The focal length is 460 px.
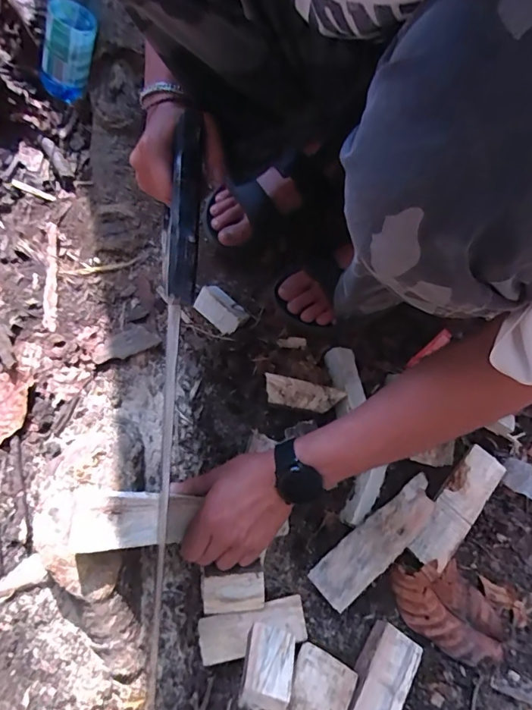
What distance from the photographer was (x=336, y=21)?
0.28 metres

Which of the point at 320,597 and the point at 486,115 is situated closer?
the point at 486,115

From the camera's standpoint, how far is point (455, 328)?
23.33 inches

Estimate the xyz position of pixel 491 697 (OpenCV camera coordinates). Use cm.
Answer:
(23.6, 35.8, 48.2)

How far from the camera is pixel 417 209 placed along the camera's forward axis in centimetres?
19.9

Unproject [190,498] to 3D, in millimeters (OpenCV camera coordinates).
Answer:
(-75, 143, 459)

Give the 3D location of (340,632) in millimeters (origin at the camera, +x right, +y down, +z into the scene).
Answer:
(79, 295, 489)

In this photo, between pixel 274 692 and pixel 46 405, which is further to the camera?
pixel 46 405

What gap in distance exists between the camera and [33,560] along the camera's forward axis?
19.02 inches

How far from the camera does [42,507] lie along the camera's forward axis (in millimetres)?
458

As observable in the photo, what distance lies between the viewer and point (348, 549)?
493 millimetres

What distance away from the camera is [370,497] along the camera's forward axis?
535 mm

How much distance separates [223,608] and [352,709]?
0.493ft

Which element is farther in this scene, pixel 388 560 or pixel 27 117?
pixel 27 117

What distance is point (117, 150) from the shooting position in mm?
634

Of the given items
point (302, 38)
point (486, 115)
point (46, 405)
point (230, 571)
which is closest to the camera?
point (486, 115)

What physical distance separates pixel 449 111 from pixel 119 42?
0.62 m

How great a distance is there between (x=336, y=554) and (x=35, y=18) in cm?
84.6

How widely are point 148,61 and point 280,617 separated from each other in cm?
57.9

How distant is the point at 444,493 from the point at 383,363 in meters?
0.17

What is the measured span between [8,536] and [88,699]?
181 mm

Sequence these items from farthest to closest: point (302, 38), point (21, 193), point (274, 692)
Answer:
point (21, 193), point (274, 692), point (302, 38)

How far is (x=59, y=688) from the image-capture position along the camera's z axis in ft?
1.50
